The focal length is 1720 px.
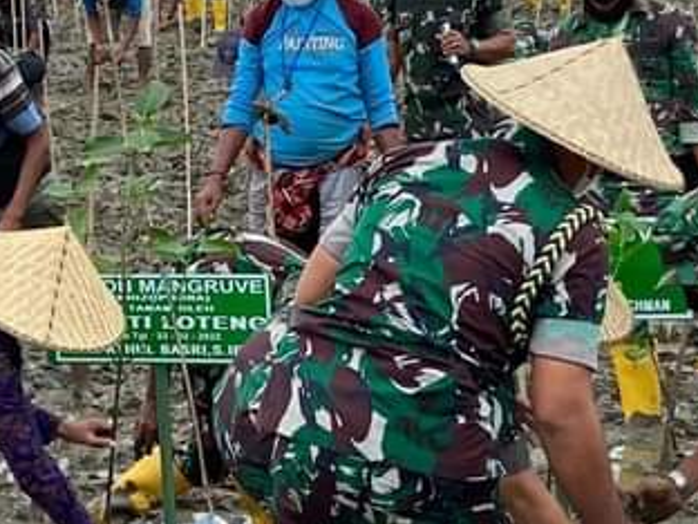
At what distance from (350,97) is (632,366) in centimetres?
130

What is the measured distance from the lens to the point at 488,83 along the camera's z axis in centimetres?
288

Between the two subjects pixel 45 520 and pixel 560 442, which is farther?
pixel 45 520

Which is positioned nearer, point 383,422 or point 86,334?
point 383,422

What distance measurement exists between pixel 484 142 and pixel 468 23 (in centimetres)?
328

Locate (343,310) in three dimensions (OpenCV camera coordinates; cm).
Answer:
(-1, 8, 286)

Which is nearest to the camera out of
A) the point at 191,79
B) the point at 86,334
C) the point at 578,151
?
the point at 578,151

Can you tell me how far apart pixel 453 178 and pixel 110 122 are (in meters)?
8.46

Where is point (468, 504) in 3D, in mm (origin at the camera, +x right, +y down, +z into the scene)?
(199, 404, 2862)

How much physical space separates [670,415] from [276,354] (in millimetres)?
1412

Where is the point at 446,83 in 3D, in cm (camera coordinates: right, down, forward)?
(34, -62, 608)

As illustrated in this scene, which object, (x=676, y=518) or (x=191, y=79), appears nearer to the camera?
(x=676, y=518)

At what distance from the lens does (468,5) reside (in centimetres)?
611

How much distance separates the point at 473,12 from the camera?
6109 millimetres

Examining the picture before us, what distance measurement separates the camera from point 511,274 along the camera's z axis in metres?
2.78

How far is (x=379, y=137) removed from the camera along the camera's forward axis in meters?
5.72

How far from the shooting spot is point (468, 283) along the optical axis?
109 inches

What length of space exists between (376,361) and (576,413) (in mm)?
327

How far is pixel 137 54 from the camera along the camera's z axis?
1219 centimetres

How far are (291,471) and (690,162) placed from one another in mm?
2893

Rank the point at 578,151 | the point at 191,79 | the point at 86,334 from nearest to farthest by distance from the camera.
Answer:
the point at 578,151, the point at 86,334, the point at 191,79

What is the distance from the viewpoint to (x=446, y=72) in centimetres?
609

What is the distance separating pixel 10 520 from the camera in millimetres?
5262
